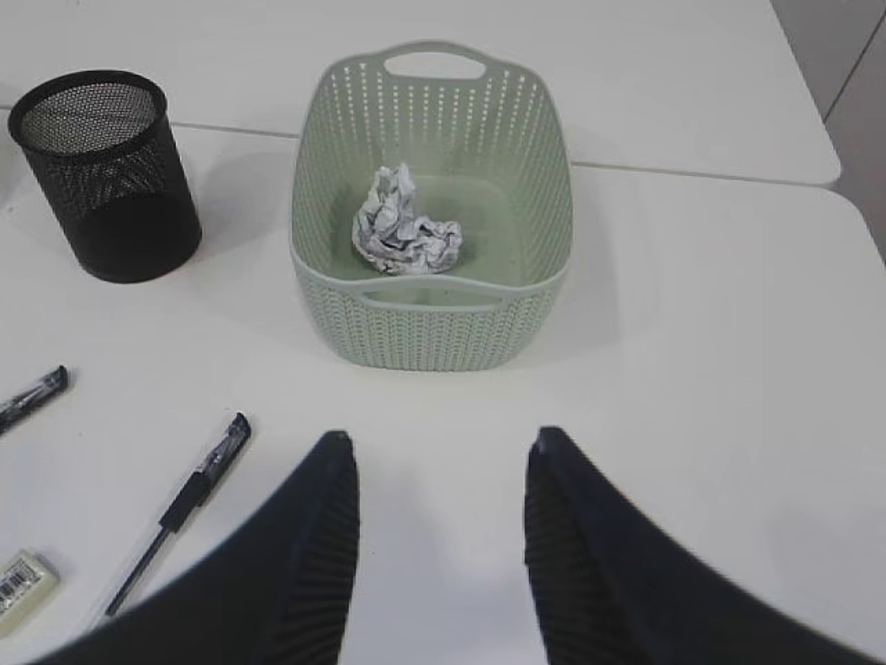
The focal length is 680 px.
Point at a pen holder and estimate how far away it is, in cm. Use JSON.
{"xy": [93, 135], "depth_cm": 43.8}
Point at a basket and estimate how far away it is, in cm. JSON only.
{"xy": [481, 146], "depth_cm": 50.0}
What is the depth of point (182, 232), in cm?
44.1
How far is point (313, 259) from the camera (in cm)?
41.3
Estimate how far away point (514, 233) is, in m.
0.478
